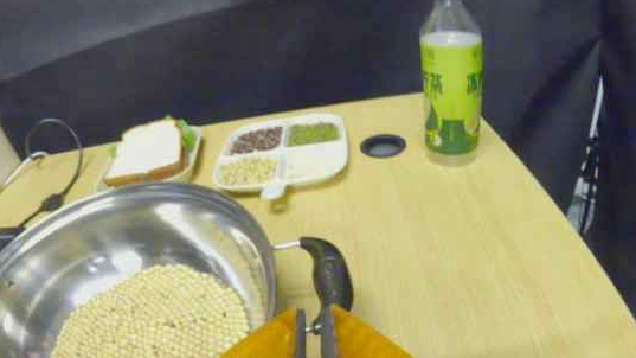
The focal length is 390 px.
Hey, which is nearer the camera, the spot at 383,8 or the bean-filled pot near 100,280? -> bean-filled pot near 100,280
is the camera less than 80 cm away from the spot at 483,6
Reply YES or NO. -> YES
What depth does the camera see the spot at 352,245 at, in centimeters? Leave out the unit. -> 31.1
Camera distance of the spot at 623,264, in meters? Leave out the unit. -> 0.607
